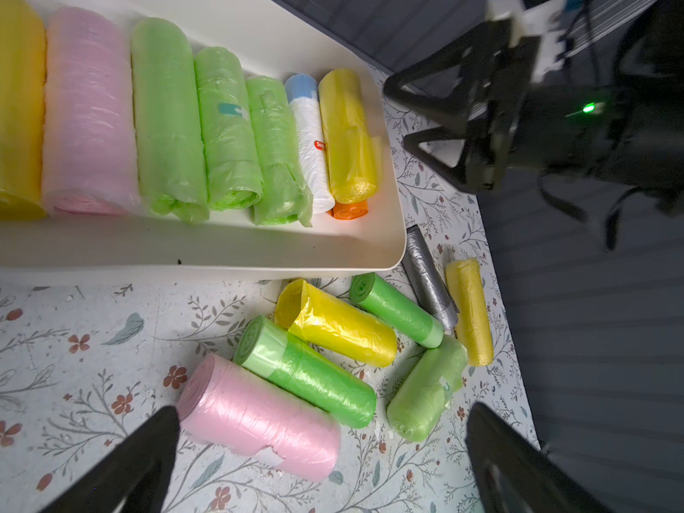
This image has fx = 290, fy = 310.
What's the distance to the pink roll at (x=236, y=410) from the camera position?
1) 39.8 cm
2) 20.7 cm
2
What's the distance to the shallow cream-white plastic storage box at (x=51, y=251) from the camera position?
1) 19.6 cm
2) 55.1 cm
3) 32.9 cm
1
What's the distance to the green roll at (x=270, y=352) from the camera position?
1) 43.5 cm
2) 24.1 cm
3) 13.3 cm
4) 78.5 cm
2
What's the distance to the yellow roll at (x=310, y=313) from the camera position?
1) 46.8 cm
2) 26.5 cm
3) 8.4 cm
4) 14.9 cm
2
Tell me how to nudge the arm so it's aiming right at the shallow cream-white plastic storage box.
1) 18.2 cm to the right, 0.1 cm up
2) 18.2 cm to the left, 0.1 cm up
2
Operator check: the pink roll at (x=236, y=410) left or right of TCP?
1) right
2) left
2
Camera view: the green roll at (x=270, y=352) left or right of the gripper?
1) left
2) right
1
The yellow roll at (x=310, y=313) sideways from the fingers: how far?
0.8 cm to the left.
